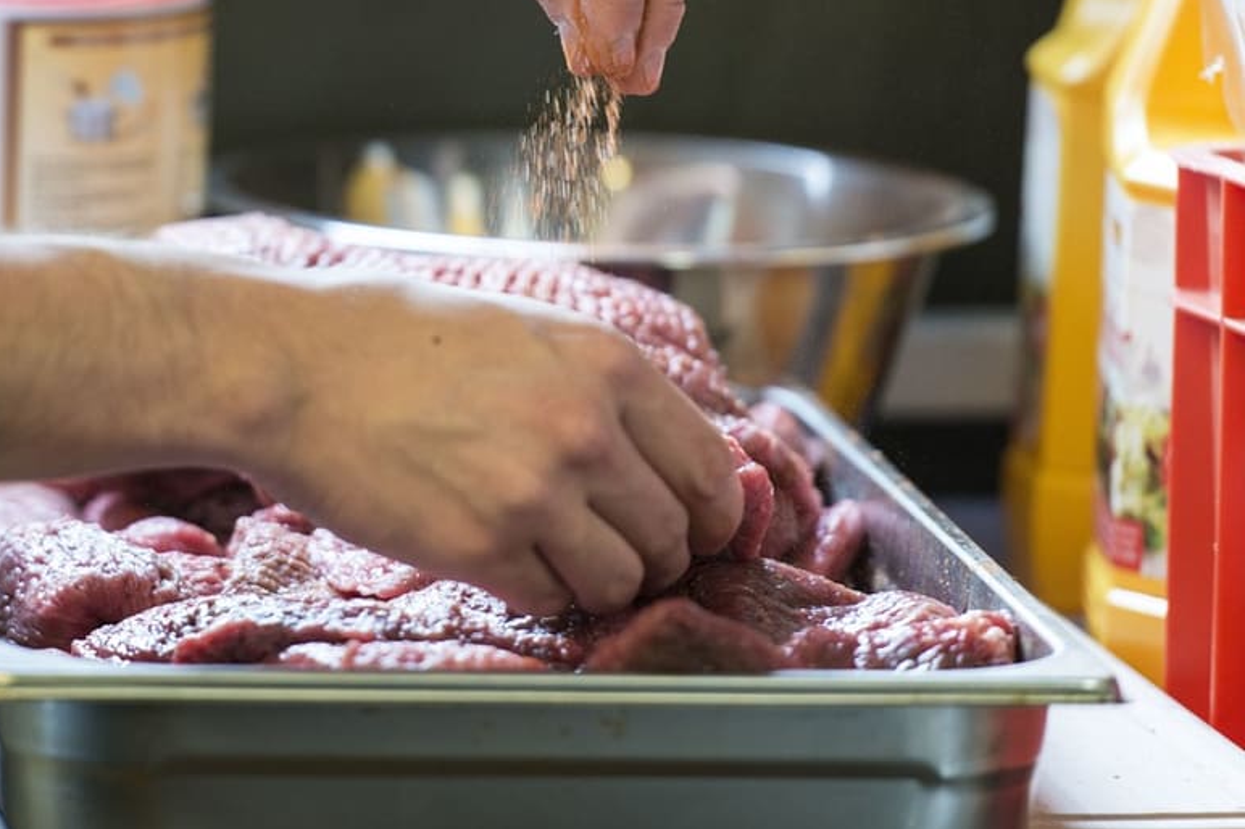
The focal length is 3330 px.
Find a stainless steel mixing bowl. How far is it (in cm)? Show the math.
Location: (679, 236)
Edge pixels: (215, 165), (931, 274)
Span in pixels = √((931 - 215)² + (274 - 165)²) = 724 px
Actual span ≈ 30.7 cm
Depth = focal length × actual span / span in pixels = 3330 × 30.7 / 724 = 141.2 cm
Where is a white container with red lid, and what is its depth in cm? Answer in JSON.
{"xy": [20, 83], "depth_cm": 138.1}
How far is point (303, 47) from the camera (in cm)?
157.3
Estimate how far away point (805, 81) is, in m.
1.57
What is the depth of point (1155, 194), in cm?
110.0
